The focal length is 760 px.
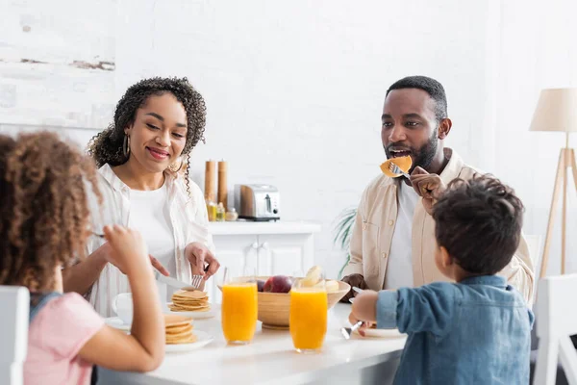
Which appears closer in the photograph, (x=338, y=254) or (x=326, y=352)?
(x=326, y=352)

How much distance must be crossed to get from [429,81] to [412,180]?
0.58 m

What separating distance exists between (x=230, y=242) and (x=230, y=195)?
1.73 feet

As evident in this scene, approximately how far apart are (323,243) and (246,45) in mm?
1284

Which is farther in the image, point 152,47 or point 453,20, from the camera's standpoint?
point 453,20

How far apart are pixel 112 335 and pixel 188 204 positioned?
121cm

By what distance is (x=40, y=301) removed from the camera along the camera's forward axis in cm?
126

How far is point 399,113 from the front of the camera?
244 cm

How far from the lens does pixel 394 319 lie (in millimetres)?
1502

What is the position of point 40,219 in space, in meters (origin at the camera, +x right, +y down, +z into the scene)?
(-0.40, 0.04, 1.24)

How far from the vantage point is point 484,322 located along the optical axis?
1514mm

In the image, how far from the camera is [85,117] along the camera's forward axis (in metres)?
3.71

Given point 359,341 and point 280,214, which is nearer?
point 359,341

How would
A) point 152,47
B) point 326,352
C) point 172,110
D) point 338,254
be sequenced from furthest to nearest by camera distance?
point 338,254, point 152,47, point 172,110, point 326,352

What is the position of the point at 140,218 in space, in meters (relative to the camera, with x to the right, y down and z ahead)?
(-0.46, 0.08, 2.39)

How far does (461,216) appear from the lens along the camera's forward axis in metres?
1.55

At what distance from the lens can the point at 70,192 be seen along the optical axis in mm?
1271

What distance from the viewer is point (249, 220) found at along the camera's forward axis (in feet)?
13.2

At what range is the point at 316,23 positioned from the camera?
15.2 feet

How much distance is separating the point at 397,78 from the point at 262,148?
3.69 feet

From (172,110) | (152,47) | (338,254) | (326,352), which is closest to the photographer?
(326,352)

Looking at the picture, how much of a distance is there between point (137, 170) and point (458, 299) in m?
1.26

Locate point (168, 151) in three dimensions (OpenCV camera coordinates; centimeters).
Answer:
(-38, -13, 240)
